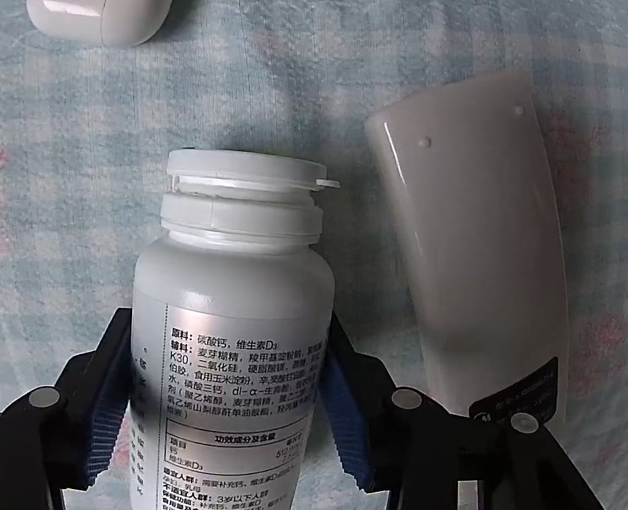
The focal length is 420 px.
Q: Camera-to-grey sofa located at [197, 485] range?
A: I can't tell, because I don't see any grey sofa.
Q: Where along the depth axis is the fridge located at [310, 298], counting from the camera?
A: I can't tell, because I don't see any fridge.
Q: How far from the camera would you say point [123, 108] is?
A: 95 mm.
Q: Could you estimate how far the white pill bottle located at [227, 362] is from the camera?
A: 75 mm.
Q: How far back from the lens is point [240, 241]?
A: 78 mm.
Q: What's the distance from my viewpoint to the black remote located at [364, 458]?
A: I can't find the black remote in this picture.
